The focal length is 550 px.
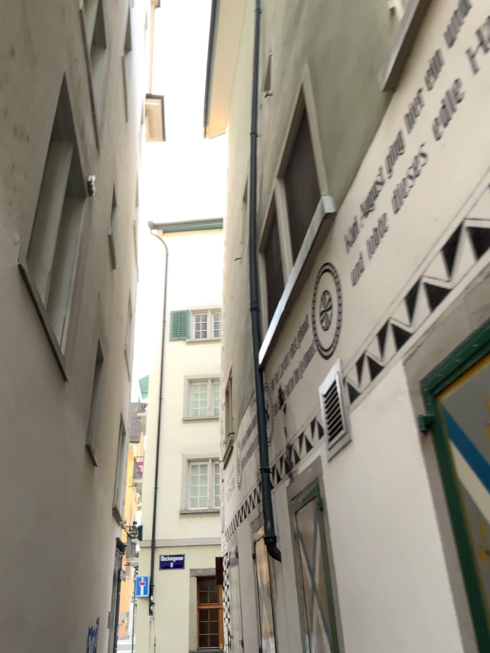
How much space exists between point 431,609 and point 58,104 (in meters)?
4.23

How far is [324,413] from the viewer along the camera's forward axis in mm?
3902

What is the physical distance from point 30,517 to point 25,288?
174 cm

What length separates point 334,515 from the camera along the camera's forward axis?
3719 mm

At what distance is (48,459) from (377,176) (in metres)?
3.38

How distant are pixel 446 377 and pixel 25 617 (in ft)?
11.3

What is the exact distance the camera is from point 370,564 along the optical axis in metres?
3.04

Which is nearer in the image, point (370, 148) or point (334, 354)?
point (370, 148)

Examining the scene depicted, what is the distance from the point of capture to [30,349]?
11.7 ft

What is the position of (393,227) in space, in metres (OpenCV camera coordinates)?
(0.75, -0.50, 2.81)

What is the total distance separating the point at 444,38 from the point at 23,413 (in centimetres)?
308

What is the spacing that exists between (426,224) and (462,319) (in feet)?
1.72

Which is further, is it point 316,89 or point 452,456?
point 316,89

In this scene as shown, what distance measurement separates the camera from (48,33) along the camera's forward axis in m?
3.79

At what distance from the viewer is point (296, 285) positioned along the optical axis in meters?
4.83

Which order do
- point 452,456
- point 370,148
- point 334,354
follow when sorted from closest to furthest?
point 452,456 → point 370,148 → point 334,354

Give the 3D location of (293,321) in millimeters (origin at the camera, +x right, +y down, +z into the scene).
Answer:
(427, -30, 4934)

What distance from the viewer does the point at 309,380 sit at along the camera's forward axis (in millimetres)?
4410

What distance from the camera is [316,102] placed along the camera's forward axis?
13.1 feet

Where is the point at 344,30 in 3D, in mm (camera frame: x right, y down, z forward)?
(648, -1936, 3604)

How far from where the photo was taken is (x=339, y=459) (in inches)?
144

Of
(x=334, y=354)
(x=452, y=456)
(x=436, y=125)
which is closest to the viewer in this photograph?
(x=452, y=456)
